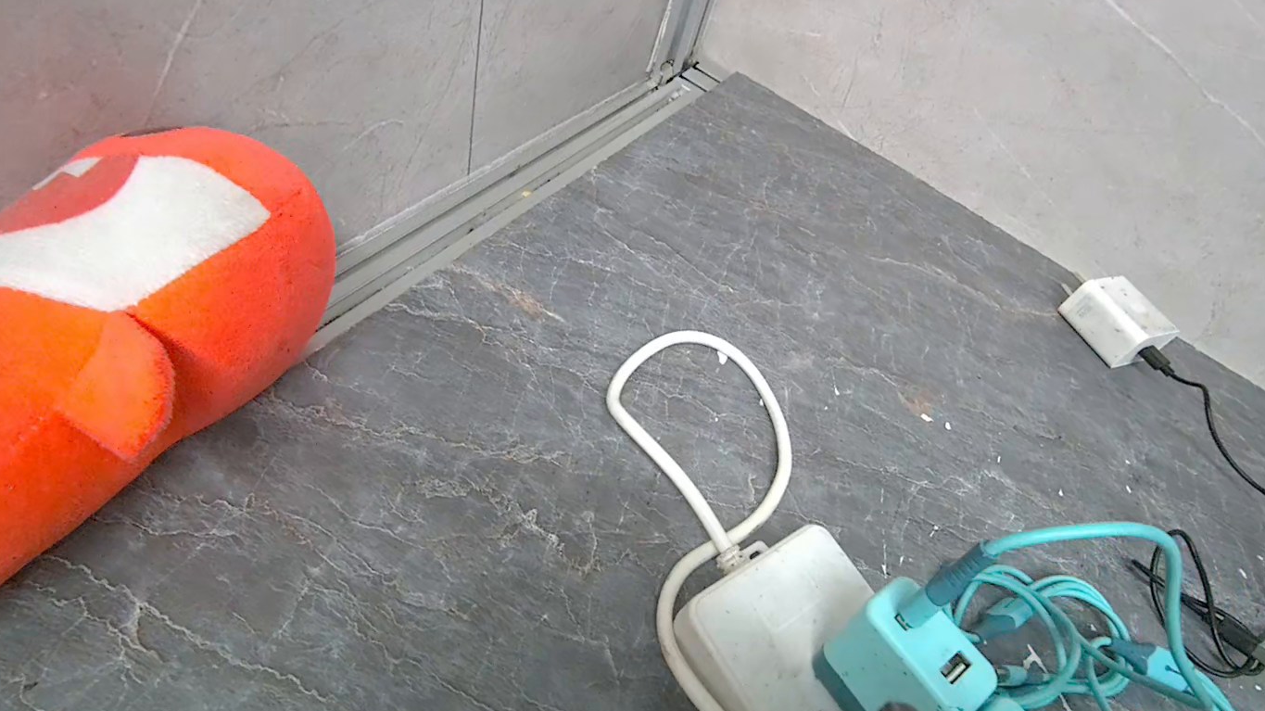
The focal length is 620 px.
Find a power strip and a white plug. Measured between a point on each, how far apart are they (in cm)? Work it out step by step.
Power strip: pixel (757, 685), depth ≈ 20.7 cm
White plug: pixel (1109, 314), depth ≈ 45.3 cm
Gap in the image plane ≈ 34.0 cm
Depth gap = 45.3 - 20.7 = 24.6 cm
Straight-line distance = sqrt(gap in the image plane^2 + depth gap^2) = sqrt(34.0^2 + 24.6^2) = 42.0 cm
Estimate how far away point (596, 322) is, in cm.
34.5
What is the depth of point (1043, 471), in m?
0.373
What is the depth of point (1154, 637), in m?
0.321
